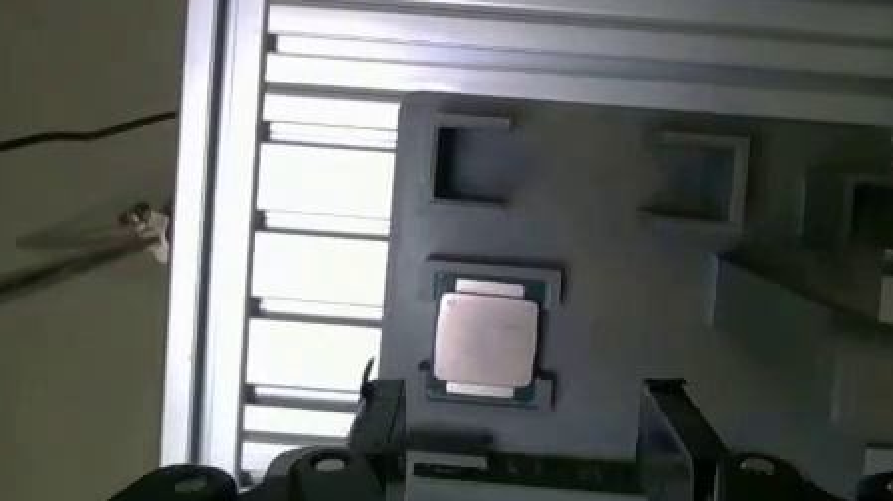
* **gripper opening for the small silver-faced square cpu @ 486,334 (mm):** 42
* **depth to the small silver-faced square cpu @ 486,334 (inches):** 13.0
